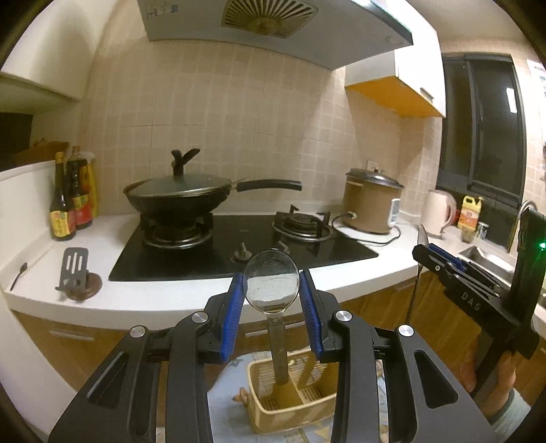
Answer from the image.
Need depth of pixel (x=171, y=302) from the camera. In centimeters, please. Approximately 32.0 centimetres
Range to pixel (x=450, y=226) (centimeters)? Approximately 102.5 centimetres
Which one is deeper in the image, pixel (x=158, y=220) or pixel (x=148, y=307)? Pixel (x=158, y=220)
How far is pixel (x=118, y=291) from me, looking through this camera (centimeters)? Approximately 30.5 centimetres
Hey, which is nearer the camera, pixel (x=171, y=275) or pixel (x=192, y=110)? Pixel (x=171, y=275)
